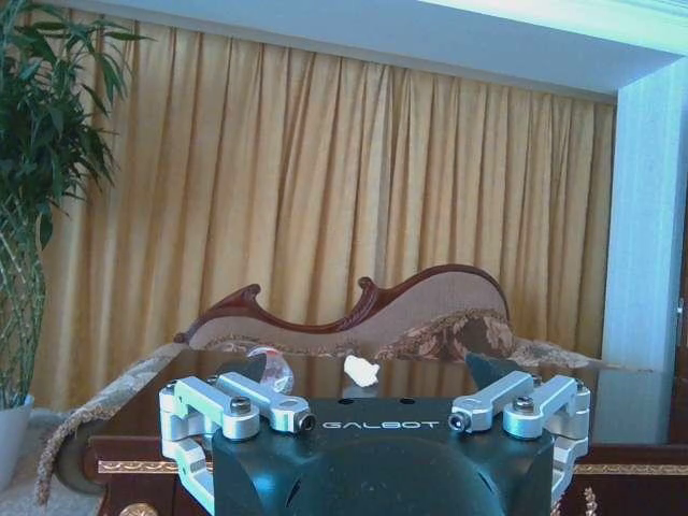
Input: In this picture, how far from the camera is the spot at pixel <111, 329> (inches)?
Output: About 95 in
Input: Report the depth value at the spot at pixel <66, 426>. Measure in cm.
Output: About 102 cm
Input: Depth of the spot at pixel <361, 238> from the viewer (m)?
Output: About 2.71 m
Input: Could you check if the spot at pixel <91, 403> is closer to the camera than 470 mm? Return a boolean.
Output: False
